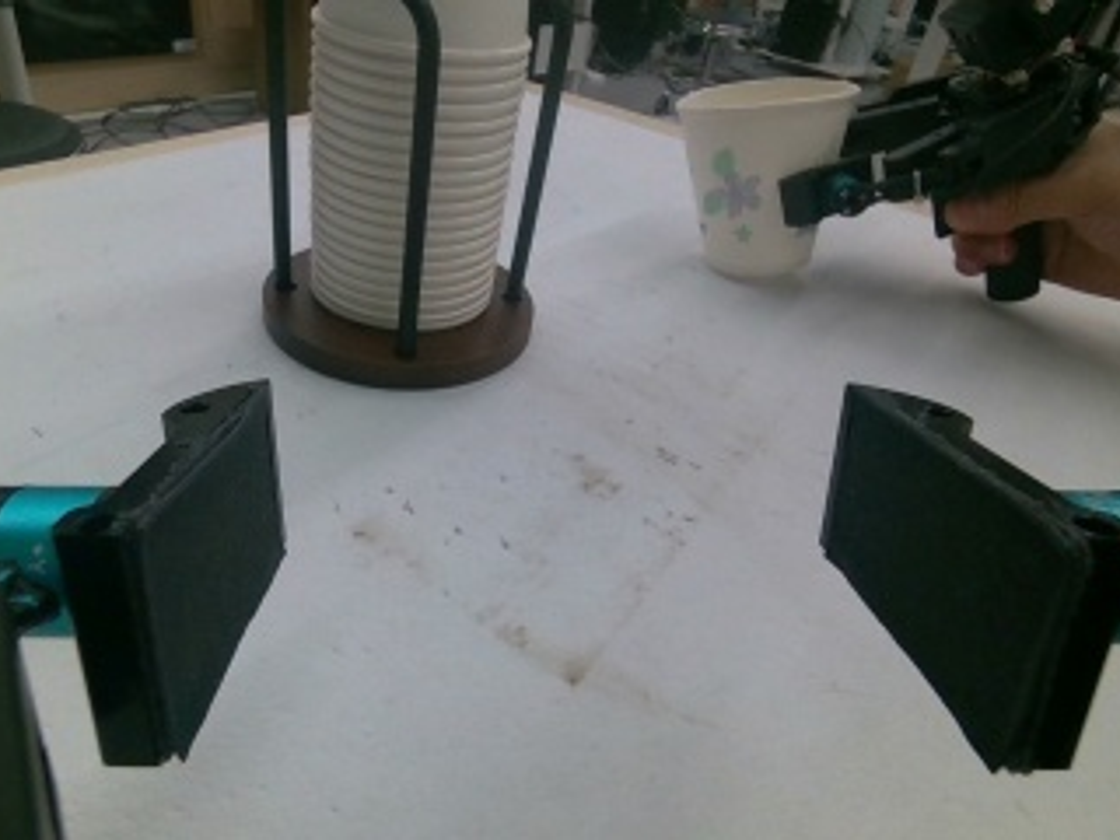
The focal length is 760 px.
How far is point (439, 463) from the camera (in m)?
0.243
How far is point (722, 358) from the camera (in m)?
0.322
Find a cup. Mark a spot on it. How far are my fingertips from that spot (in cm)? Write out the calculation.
Where the fingertips would meet: at (551, 470), depth ≈ 11.4 cm
Cup: at (761, 127), depth ≈ 34.4 cm
Forward = object depth − fingertip depth = 34.4 − 11.4 = 23.0 cm
Right of the fingertips ≈ 11.5 cm
Down from the fingertips ≈ -14.0 cm
Distance = √(forward² + right² + down²) = √(23.0² + 11.5² + (-14.0)²) = 29.3 cm
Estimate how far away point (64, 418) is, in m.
0.239
